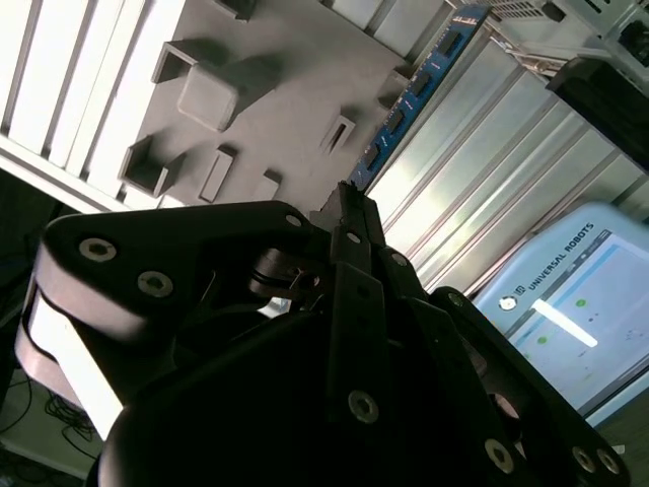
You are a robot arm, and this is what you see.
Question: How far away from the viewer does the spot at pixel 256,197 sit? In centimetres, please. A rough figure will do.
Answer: approximately 38 centimeters

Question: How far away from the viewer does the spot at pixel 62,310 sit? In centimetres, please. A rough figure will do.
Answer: approximately 7 centimeters

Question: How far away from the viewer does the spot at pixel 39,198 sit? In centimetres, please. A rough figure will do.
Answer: approximately 127 centimeters

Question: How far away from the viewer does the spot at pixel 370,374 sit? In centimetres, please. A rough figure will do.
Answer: approximately 7 centimeters

